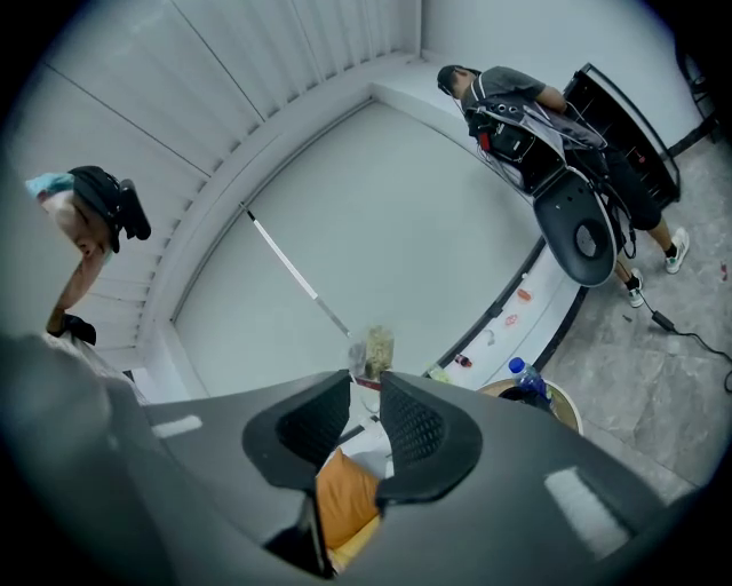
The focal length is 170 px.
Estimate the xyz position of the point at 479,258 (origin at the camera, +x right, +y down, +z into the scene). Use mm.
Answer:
(782, -192, 1064)

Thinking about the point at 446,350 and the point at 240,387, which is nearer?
the point at 446,350

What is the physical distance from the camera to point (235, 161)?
44.95 inches

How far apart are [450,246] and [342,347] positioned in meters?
1.003

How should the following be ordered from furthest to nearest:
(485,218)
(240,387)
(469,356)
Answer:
(240,387) > (485,218) > (469,356)

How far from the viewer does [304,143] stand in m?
1.328

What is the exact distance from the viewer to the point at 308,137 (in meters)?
1.313

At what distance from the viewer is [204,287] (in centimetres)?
137.2

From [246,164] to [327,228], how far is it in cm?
100.0

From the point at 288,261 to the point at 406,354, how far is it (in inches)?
42.41

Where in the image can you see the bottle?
(522, 373)

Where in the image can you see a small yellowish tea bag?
(373, 348)

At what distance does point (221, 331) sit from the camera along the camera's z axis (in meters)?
1.295

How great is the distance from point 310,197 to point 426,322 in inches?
50.54

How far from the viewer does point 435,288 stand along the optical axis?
108.8 centimetres

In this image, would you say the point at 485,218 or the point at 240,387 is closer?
the point at 485,218

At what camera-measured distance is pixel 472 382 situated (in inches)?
31.27

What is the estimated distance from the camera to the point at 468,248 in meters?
1.080

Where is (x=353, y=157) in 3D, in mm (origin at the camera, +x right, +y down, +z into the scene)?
(-103, -1087, 1268)
